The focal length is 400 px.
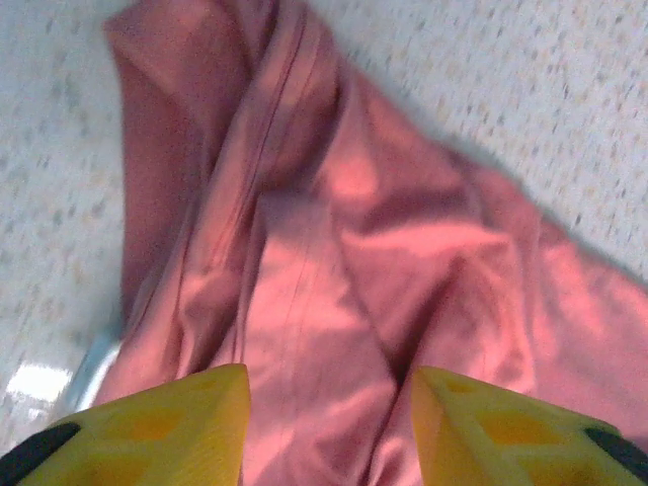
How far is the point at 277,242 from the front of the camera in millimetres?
126

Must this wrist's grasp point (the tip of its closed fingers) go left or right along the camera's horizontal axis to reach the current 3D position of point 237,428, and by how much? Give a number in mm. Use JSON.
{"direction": "left", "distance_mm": 19}

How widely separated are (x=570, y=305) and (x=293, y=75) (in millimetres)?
172

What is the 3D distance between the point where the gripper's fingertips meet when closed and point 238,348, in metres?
0.054

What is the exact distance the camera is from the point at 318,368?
0.156 m

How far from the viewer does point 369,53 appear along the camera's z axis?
5.86 inches

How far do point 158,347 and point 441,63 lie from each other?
152 mm

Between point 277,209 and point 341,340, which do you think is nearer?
point 277,209

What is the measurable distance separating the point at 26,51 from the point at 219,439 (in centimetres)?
13.0

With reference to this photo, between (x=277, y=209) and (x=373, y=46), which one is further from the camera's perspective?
(x=373, y=46)

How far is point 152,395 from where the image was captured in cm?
7.4

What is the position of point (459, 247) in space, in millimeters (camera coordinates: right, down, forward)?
(55, 2, 159)

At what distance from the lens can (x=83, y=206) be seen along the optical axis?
0.436 ft

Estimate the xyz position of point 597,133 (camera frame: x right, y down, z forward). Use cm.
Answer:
(13.1, -5.2, 18.6)

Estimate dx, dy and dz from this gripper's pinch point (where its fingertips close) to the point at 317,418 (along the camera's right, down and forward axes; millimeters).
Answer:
(-4, 37, 67)

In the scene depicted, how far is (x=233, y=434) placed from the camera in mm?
76

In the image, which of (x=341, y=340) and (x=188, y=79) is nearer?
(x=188, y=79)

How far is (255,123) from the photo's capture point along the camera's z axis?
0.404ft

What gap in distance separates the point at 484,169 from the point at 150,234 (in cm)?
13.3

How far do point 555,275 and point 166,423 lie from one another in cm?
18.3

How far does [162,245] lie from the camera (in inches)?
5.35

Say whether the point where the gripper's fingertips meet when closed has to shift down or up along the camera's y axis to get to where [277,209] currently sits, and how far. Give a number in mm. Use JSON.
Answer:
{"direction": "up", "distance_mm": 45}

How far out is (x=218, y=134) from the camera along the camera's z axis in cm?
12.8

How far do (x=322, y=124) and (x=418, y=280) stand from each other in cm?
8.0

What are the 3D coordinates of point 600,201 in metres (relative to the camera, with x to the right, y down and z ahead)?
(0.138, -0.020, 0.194)
